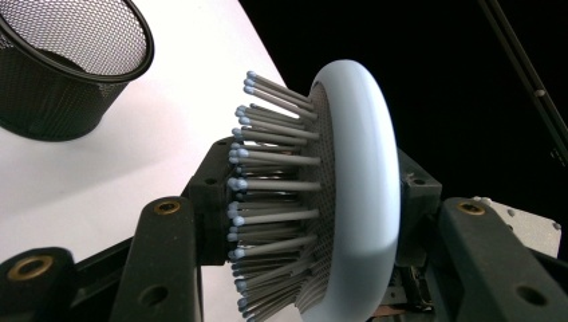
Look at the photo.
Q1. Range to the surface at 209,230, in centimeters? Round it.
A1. 8 centimeters.

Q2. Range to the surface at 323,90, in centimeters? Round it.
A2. 9 centimeters.

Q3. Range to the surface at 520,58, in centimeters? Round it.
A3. 61 centimeters.

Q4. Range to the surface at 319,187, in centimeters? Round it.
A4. 9 centimeters.

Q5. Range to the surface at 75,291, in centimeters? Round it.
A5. 6 centimeters.

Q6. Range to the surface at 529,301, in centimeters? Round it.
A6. 5 centimeters.

